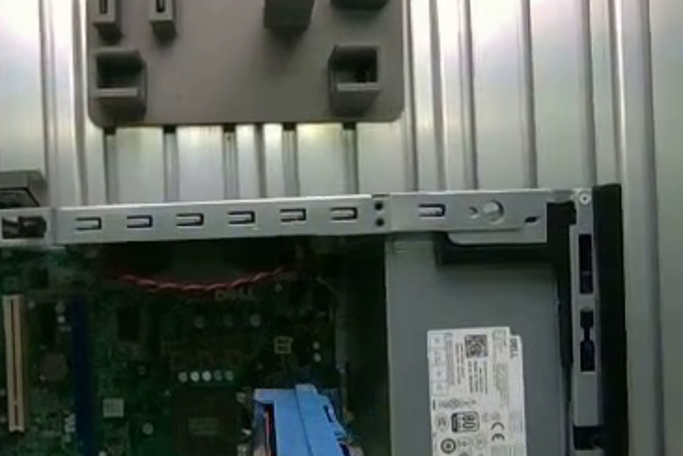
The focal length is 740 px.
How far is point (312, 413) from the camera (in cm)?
22.0
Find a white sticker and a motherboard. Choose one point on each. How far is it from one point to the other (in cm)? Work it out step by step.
White sticker: pixel (476, 365), depth ≈ 33.3 cm
Motherboard: pixel (107, 382), depth ≈ 47.5 cm
Gap in the image plane ≈ 19.5 cm
Depth gap = 47.5 − 33.3 = 14.2 cm
Total distance = √(gap in the image plane² + depth gap²) = √(19.5² + 14.2²) = 24.1 cm
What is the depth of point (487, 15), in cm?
49.1
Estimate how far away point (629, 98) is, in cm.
49.0
